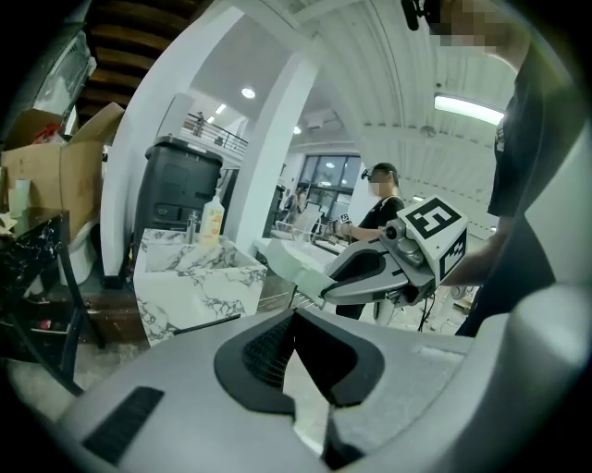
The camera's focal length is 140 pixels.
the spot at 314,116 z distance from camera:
4.049 m.
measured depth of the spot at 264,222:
1.042 m.
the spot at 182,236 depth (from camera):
0.619 m.
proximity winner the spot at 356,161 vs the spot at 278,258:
The spot at 278,258.
